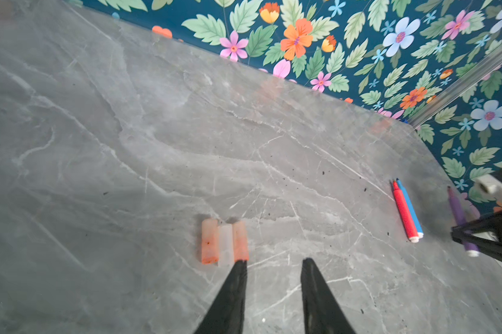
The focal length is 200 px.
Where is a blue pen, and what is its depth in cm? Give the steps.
Position in the image: (411, 207)
Edge pixels: (398, 179), (422, 237)
Apparent span = √((422 - 398)² + (237 - 179)²) = 63 px
Physical span ≈ 11.8 cm
Distance = focal length × physical span / apparent span = 200 × 11.8 / 63 = 37.5 cm
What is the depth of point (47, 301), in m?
0.135
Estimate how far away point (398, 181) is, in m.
0.440
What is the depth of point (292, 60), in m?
0.480
